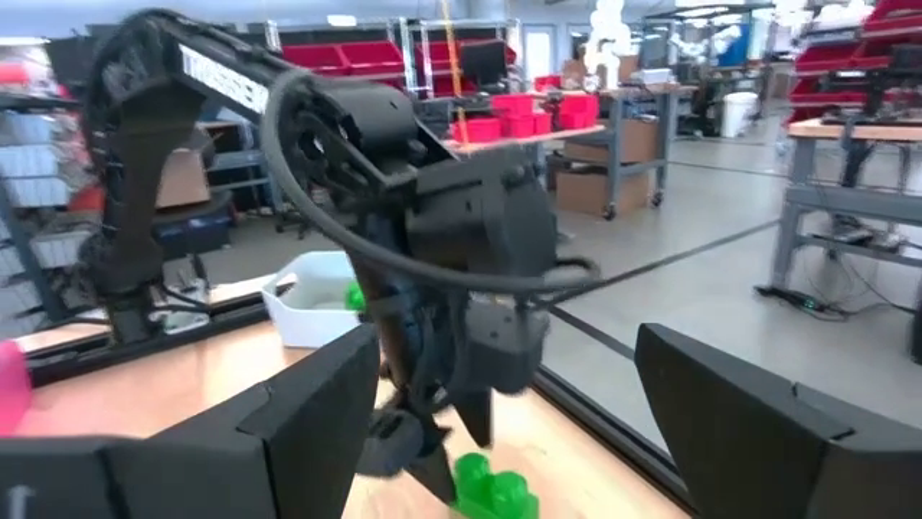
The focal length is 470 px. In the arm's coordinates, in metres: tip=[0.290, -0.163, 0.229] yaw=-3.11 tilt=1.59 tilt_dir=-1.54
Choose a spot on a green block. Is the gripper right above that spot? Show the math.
Green block: at (494, 496)
Going straight down, the gripper lands: below the image
Offset right in the image ≈ -0.006 m
Offset up in the image ≈ 0.149 m
Image right, in the arm's axes = (cos(yaw), sin(yaw)) = (cos(-3.11), sin(-3.11)) = (-1.000, -0.032)
Image up, in the arm's axes = (-sin(yaw), cos(yaw)) = (0.032, -1.000)
Move = offset right × image right + offset up × image up = -0.006 × (-1.000, -0.032) + 0.149 × (0.032, -1.000) = (0.011, -0.149) m
Target = tip + move = (0.290, -0.163) + (0.011, -0.149) = (0.301, -0.312) m
Distance to move = √(0.011² + (-0.149)²) = 0.149 m
Lined up (within 0.02 m)? 0.149 ≥ 0.02, so no
